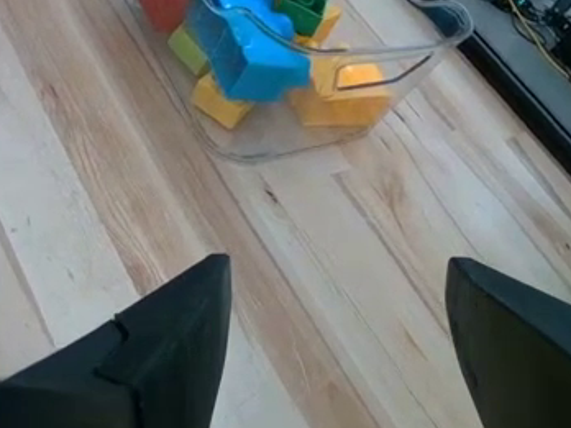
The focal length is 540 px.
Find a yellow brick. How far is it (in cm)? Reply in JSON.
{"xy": [222, 109], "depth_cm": 34.0}
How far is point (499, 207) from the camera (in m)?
0.421
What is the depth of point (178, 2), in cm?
33.6
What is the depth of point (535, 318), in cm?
7.6
